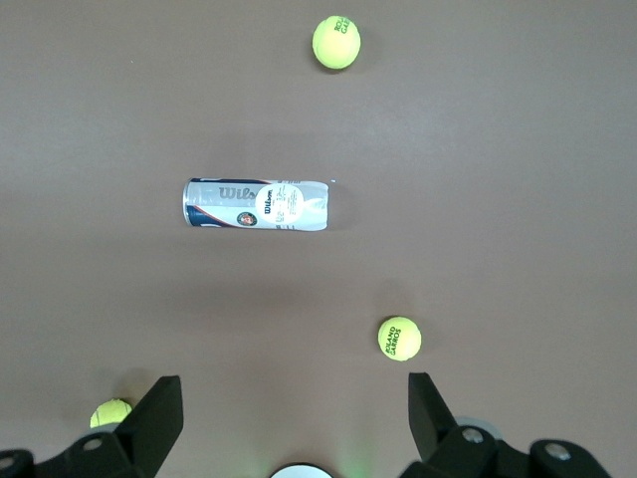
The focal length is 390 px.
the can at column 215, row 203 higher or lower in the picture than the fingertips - Higher
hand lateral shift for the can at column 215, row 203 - Left by 5.5 inches
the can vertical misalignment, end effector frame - Up by 2.6 inches
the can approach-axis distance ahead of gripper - 16.1 inches
